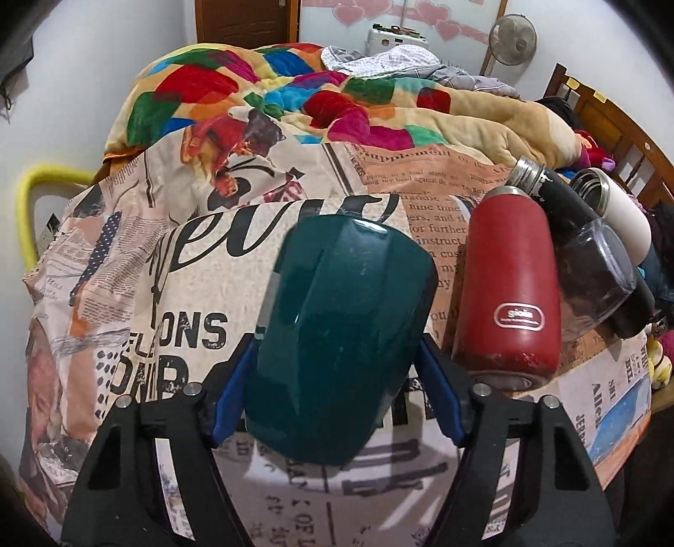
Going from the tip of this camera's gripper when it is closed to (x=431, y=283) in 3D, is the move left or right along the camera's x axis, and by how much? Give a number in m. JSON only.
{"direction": "right", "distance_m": 0.037}

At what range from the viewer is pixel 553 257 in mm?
109

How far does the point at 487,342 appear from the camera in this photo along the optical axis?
0.093 meters

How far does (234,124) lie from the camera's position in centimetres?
28.5

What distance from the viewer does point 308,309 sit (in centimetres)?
8.5

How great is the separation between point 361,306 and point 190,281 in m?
0.126

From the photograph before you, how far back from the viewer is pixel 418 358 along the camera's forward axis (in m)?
0.102

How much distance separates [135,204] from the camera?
31.3 cm

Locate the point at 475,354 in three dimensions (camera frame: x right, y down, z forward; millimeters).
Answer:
(59, 35, 95)

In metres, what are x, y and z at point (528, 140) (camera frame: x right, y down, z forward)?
(0.453, -0.310, 0.430)

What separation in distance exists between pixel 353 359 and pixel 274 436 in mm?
46

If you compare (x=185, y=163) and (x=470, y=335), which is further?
(x=185, y=163)

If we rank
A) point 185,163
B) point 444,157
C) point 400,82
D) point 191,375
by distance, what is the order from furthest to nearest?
point 400,82 → point 444,157 → point 185,163 → point 191,375

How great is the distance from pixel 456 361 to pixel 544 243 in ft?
0.272

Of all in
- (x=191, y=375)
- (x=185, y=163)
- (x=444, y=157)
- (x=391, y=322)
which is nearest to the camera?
(x=391, y=322)

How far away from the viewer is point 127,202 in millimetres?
314

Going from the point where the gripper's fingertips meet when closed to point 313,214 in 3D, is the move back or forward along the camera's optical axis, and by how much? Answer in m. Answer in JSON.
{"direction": "forward", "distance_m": 0.052}

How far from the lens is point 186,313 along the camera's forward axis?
0.142 metres

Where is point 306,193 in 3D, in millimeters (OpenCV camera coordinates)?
(-36, -92, 296)

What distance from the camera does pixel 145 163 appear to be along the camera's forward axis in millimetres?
331

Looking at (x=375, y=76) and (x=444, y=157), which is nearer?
(x=444, y=157)

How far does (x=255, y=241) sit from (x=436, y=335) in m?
0.132

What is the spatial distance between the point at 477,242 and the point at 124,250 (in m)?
0.397

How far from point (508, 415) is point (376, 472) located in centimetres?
8.2

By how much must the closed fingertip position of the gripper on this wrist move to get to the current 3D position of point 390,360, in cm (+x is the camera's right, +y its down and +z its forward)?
(1.9, -0.3, -4.3)

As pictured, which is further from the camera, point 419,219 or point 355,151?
point 355,151

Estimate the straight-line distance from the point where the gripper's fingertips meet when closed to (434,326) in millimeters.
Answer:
61
